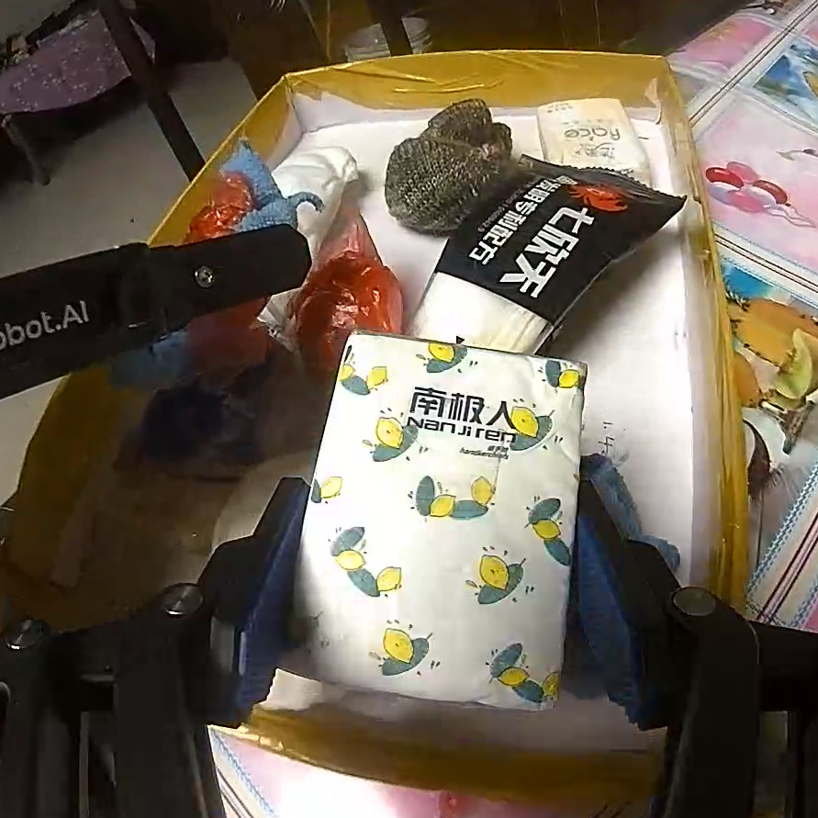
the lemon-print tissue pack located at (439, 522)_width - 51 mm
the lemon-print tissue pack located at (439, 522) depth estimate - 100 mm
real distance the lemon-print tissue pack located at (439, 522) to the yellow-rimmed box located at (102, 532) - 162 mm
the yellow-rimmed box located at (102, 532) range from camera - 186 mm
